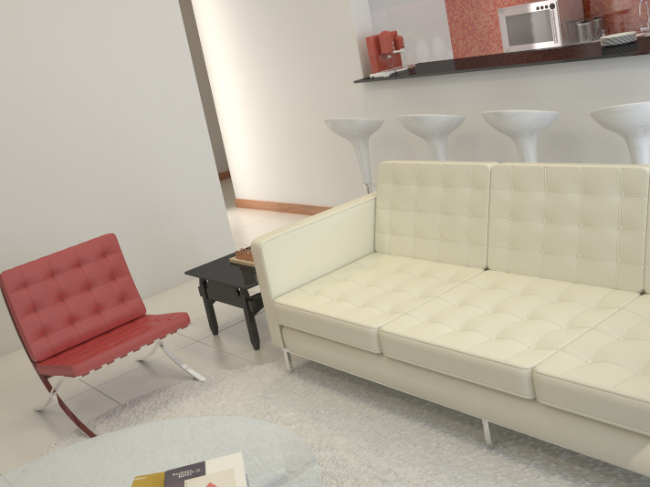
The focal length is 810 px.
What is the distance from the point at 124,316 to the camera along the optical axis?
4.47 m

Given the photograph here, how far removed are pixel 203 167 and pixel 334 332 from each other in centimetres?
286

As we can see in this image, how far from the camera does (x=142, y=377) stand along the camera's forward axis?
4.57 m

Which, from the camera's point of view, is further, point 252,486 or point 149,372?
point 149,372

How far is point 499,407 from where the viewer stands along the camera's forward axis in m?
3.03

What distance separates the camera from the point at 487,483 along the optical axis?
2.99 m

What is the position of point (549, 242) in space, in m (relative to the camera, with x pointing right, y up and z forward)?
(0.98, 0.01, 3.59)

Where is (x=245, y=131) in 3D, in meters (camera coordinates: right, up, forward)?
(-0.79, 1.11, 7.94)

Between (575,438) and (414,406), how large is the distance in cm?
97

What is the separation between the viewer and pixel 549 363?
286 cm

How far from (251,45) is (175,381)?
3948 millimetres

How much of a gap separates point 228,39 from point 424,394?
17.0 feet

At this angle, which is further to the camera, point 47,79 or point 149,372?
point 47,79

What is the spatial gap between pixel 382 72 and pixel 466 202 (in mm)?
2436

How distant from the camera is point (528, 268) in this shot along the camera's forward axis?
3.68 m

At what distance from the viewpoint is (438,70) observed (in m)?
5.75

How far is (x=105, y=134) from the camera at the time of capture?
566 cm

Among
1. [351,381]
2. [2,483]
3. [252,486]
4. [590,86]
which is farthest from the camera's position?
[590,86]

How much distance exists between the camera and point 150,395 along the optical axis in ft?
14.1

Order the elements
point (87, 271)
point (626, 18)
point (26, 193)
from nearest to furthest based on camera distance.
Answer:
1. point (87, 271)
2. point (26, 193)
3. point (626, 18)

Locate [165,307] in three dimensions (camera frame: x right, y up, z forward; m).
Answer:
(-1.13, -0.46, 5.70)

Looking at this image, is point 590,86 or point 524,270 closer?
point 524,270

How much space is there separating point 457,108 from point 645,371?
10.9 feet
